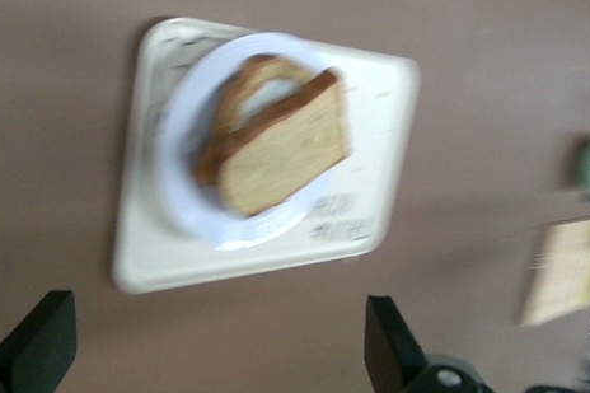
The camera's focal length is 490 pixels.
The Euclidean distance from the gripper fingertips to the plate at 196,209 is 33 cm.
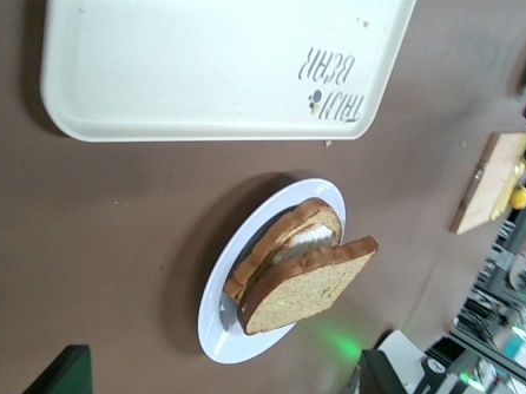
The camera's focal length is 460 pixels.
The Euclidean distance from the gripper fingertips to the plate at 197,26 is 24 cm.
